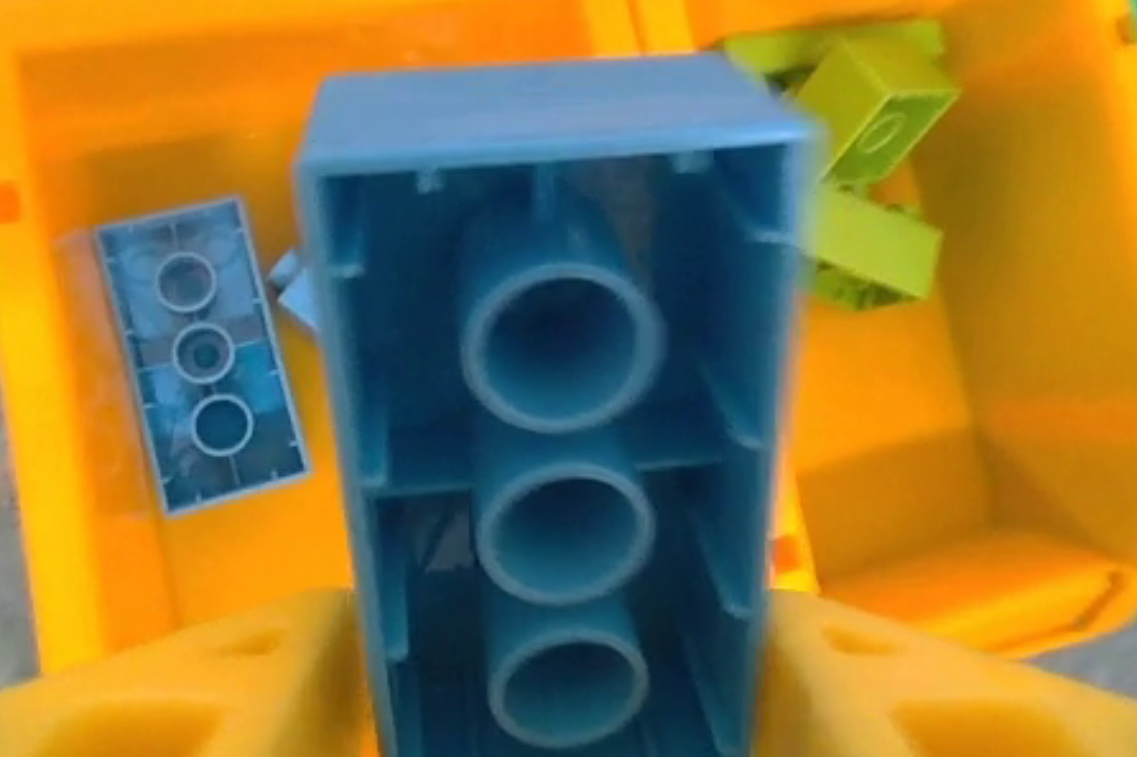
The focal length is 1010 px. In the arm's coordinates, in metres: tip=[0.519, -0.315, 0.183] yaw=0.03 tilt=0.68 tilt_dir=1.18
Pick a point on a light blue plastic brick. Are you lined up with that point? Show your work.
Light blue plastic brick: pixel (551, 419)
Where the gripper would land if it went straight down: (550, 638)
Gap right in the image ~ -0.006 m
Gap up in the image ~ 0.020 m
Image right, in the arm's axes = (cos(yaw), sin(yaw)) = (cos(0.03), sin(0.03)) = (1.000, 0.030)
Image up, in the arm's axes = (-sin(yaw), cos(yaw)) = (-0.030, 1.000)
Move = gap right * image right + gap up * image up = -0.006 * (1.000, 0.030) + 0.020 * (-0.030, 1.000) = (-0.007, 0.020) m
New position = tip + move = (0.519, -0.315) + (-0.007, 0.020) = (0.512, -0.295) m
Distance to move = sqrt((-0.007)**2 + 0.020**2) = 0.021 m
Lined up (within 0.02 m)? 0.021 >= 0.02, so no
